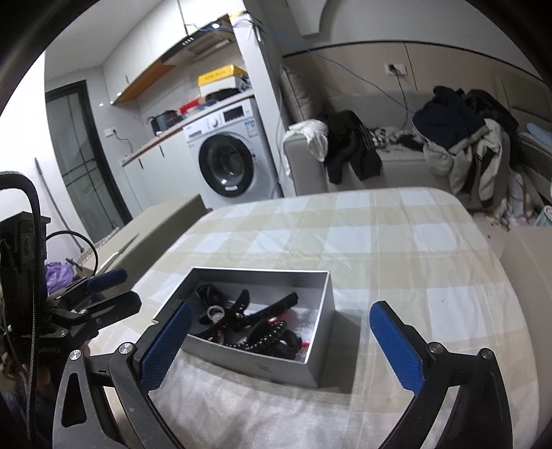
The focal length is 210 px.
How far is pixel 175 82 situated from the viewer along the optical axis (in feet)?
5.26

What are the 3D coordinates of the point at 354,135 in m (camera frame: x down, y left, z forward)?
(-0.598, -0.417, 1.071)

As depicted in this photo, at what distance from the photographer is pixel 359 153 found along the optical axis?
100.2 cm

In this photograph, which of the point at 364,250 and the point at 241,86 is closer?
the point at 364,250

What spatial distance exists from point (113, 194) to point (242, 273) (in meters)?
2.46

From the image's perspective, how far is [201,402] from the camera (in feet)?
0.54

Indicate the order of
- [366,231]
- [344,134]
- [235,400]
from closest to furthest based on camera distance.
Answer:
[235,400]
[366,231]
[344,134]

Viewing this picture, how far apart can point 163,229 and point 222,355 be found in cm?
49.7

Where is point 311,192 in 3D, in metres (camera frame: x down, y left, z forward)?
(-0.261, -0.160, 1.141)

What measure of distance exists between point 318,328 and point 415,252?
0.20 meters

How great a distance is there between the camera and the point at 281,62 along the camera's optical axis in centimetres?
120.7

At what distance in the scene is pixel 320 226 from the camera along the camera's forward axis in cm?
39.6

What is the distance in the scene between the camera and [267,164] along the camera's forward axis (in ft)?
4.38

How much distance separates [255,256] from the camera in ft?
1.22

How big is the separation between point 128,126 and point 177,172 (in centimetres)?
119.7

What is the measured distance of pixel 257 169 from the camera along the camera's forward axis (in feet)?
4.46

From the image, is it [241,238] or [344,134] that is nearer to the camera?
[241,238]
